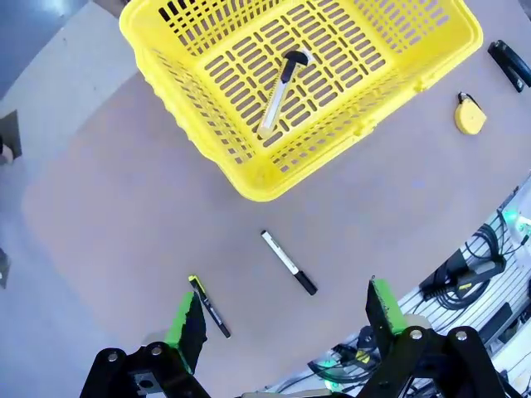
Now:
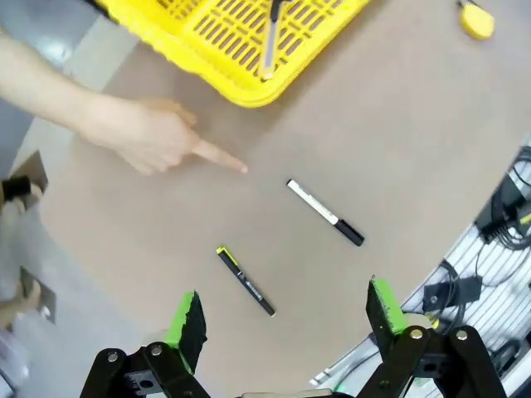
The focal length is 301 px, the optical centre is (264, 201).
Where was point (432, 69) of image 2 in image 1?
[413, 155]
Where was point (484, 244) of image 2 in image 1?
[422, 299]
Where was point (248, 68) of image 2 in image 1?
[248, 122]
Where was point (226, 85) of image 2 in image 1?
[237, 182]
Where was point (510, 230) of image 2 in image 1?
[448, 292]
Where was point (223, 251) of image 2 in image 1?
[194, 279]
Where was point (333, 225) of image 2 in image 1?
[293, 275]
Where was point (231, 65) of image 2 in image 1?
[233, 115]
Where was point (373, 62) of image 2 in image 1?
[362, 140]
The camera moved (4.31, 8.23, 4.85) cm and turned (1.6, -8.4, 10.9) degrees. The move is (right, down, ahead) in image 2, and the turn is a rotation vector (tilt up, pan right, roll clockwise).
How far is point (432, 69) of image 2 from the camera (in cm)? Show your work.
Same point in image 1: (413, 155)
Lens distortion: too large to triangulate
Depth by eye ~ 37.4 cm
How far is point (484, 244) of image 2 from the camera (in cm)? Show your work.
Same point in image 1: (422, 299)
Lens distortion: too large to triangulate
Depth by eye ~ 52.8 cm
